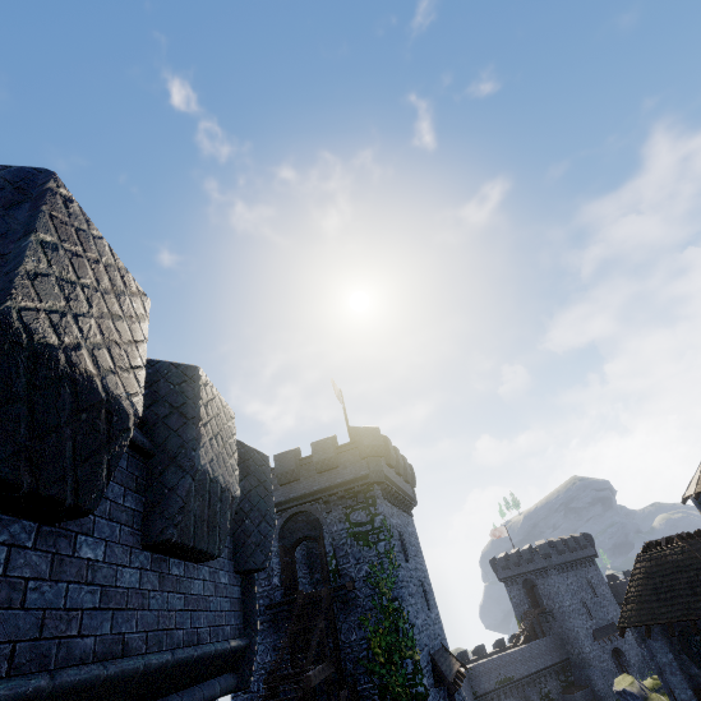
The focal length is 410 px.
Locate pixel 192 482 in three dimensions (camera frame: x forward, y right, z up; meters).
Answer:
(3.95, -1.51, -1.26)

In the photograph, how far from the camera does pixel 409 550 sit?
25725 millimetres

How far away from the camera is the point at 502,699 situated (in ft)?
158

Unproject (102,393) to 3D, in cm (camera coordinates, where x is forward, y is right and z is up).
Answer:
(263, -159, -28)

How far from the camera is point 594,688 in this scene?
50.5 m

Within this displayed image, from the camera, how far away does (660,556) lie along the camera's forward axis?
961 inches

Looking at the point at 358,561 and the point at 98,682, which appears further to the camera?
the point at 358,561

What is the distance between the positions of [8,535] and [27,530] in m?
0.14

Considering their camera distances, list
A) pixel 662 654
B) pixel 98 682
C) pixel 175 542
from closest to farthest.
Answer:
pixel 98 682 < pixel 175 542 < pixel 662 654

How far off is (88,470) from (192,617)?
107 inches

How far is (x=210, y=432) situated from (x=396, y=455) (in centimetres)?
2510

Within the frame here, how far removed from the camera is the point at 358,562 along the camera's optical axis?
2204 centimetres

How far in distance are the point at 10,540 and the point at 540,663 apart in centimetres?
6746

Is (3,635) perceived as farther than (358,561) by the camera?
No

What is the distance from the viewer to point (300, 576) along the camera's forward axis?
2852cm

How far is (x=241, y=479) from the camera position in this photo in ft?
22.3

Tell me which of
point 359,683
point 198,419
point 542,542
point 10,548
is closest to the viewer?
point 10,548

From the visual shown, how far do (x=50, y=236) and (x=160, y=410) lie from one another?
239 centimetres

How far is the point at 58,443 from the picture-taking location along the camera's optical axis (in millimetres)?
2333

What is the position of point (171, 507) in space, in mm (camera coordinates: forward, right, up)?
(3815, -1647, -1445)

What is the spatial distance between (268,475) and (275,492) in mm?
19004

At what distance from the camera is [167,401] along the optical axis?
4406 mm

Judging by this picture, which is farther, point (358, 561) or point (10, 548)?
point (358, 561)
